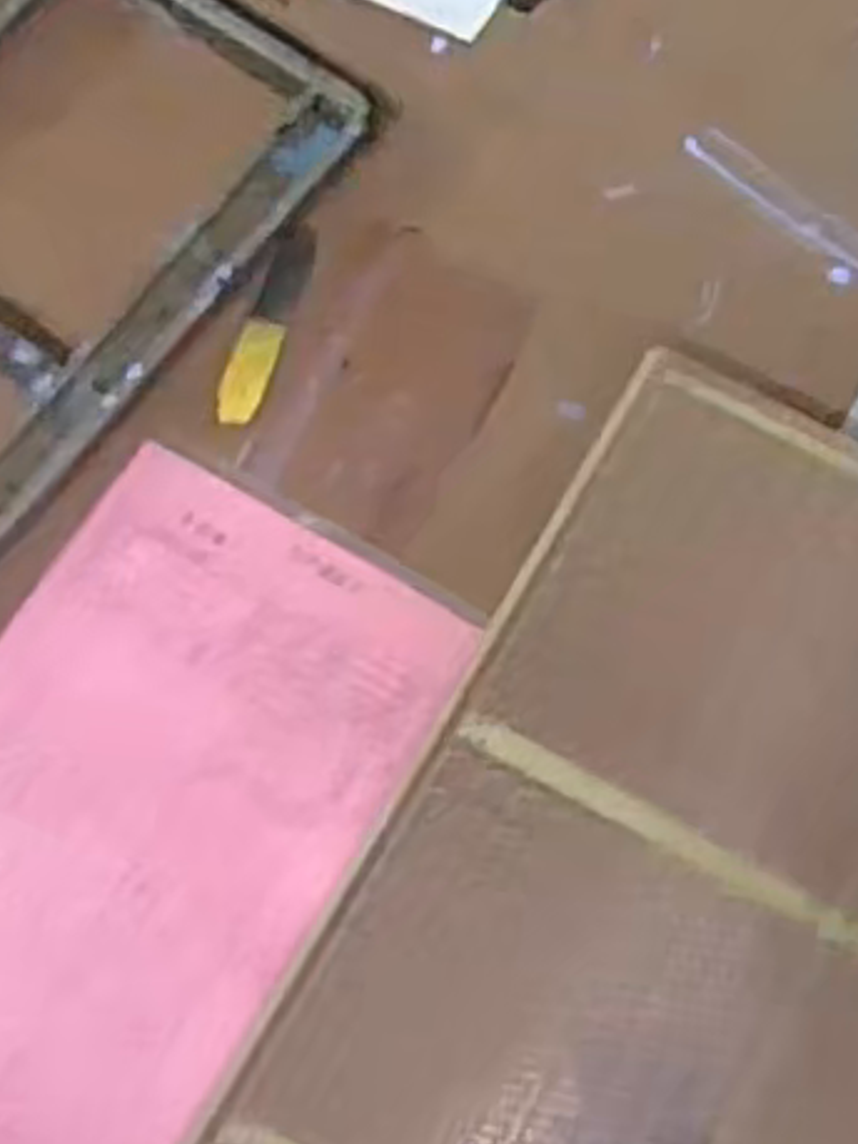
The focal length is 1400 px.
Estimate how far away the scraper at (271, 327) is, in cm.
63.6
